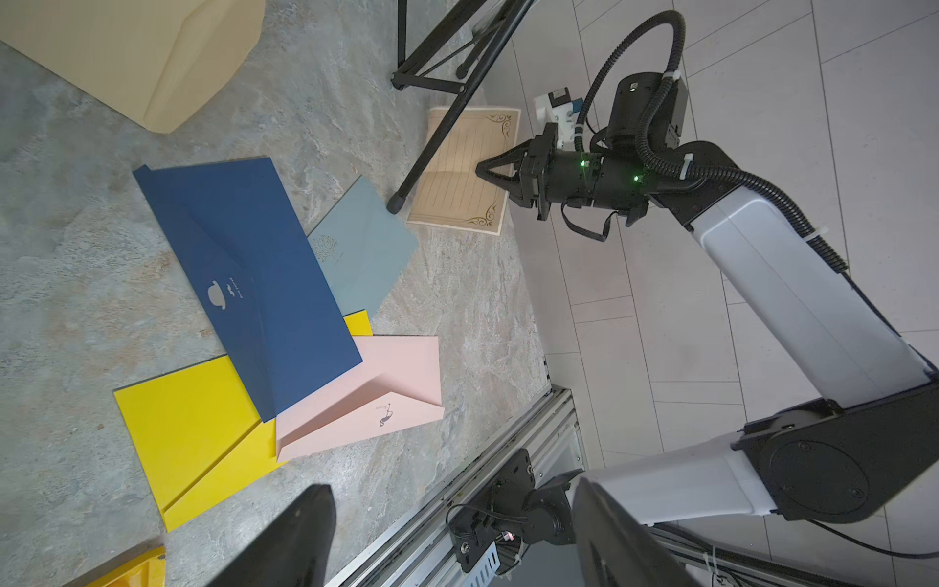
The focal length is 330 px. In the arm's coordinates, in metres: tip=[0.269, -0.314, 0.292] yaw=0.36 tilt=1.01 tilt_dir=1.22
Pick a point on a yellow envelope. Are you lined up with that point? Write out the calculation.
Yellow envelope: at (200, 435)
Spot straight below the gripper: (222, 425)
Offset right in the picture: about -0.015 m
Offset up in the picture: about -0.006 m
Picture right, in the arm's axes = (cos(yaw), sin(yaw)) = (cos(0.36), sin(0.36)) = (0.936, 0.352)
Picture up, in the arm's axes = (-sin(yaw), cos(yaw)) = (-0.352, 0.936)
Move = offset right * picture right + offset up * picture up = -0.015 * (0.936, 0.352) + (-0.006) * (-0.352, 0.936) = (-0.012, -0.011) m
Target = tip + move = (0.269, -0.314) + (-0.012, -0.011) = (0.257, -0.325) m
Distance to move = sqrt((-0.012)^2 + (-0.011)^2) = 0.016 m
Lined up (within 0.02 m)? 0.016 < 0.02, so yes
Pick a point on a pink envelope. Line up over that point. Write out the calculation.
Pink envelope: at (383, 398)
Spot straight below the gripper: (222, 425)
Offset right in the picture: about 0.141 m
Offset up in the picture: about 0.020 m
Picture right, in the arm's axes = (cos(yaw), sin(yaw)) = (cos(0.36), sin(0.36)) = (0.936, 0.352)
Picture up, in the arm's axes = (-sin(yaw), cos(yaw)) = (-0.352, 0.936)
Move = offset right * picture right + offset up * picture up = 0.141 * (0.936, 0.352) + 0.020 * (-0.352, 0.936) = (0.125, 0.068) m
Target = tip + move = (0.269, -0.314) + (0.125, 0.068) = (0.394, -0.246) m
Distance to move = sqrt(0.125^2 + 0.068^2) = 0.142 m
Lined up before moving (within 0.02 m)? 0.142 >= 0.02, so no
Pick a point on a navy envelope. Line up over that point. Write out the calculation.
Navy envelope: at (223, 211)
Spot straight below the gripper: (222, 425)
Offset right in the picture: about -0.026 m
Offset up in the picture: about 0.179 m
Picture right, in the arm's axes = (cos(yaw), sin(yaw)) = (cos(0.36), sin(0.36)) = (0.936, 0.352)
Picture up, in the arm's axes = (-sin(yaw), cos(yaw)) = (-0.352, 0.936)
Move = offset right * picture right + offset up * picture up = -0.026 * (0.936, 0.352) + 0.179 * (-0.352, 0.936) = (-0.087, 0.158) m
Target = tip + move = (0.269, -0.314) + (-0.087, 0.158) = (0.182, -0.156) m
Distance to move = sqrt((-0.087)^2 + 0.158^2) = 0.180 m
Lined up before moving (within 0.02 m)? 0.180 >= 0.02, so no
